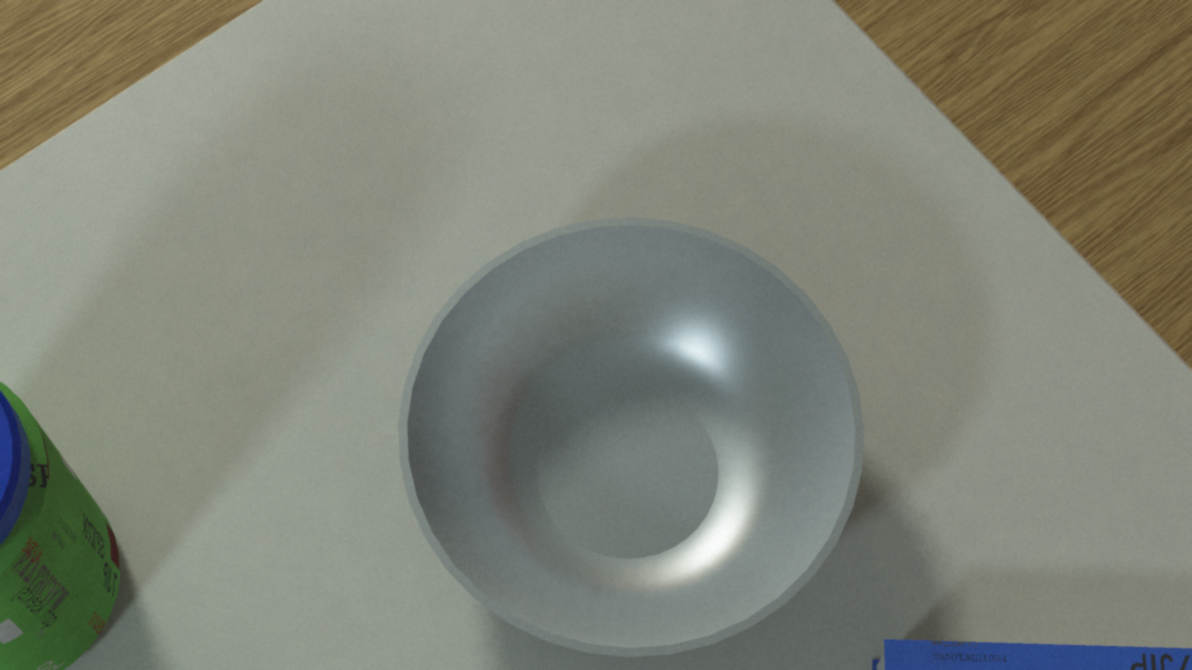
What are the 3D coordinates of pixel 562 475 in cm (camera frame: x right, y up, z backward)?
(-1.2, -5.0, -71.0)

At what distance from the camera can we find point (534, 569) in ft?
2.260

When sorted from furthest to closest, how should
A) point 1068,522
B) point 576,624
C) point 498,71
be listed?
point 498,71 > point 1068,522 > point 576,624

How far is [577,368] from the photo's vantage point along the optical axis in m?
0.724

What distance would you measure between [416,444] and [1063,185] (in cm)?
91.1

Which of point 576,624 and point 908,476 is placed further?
point 908,476

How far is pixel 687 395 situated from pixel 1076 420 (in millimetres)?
140

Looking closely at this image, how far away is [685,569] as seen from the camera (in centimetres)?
69.6

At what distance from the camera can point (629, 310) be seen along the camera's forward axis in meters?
0.720

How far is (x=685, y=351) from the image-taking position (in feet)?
2.368

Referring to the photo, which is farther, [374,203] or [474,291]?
[374,203]

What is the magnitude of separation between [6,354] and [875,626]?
32.7 centimetres

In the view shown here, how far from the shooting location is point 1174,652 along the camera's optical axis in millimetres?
662

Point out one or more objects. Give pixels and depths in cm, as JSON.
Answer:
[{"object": "bowl", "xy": [630, 436], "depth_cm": 71.6}]

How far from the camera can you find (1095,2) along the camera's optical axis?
153.7 cm

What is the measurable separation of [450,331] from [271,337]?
82 millimetres

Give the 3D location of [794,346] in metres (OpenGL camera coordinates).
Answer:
(0.069, -0.004, -0.697)

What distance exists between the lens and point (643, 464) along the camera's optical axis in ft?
2.336
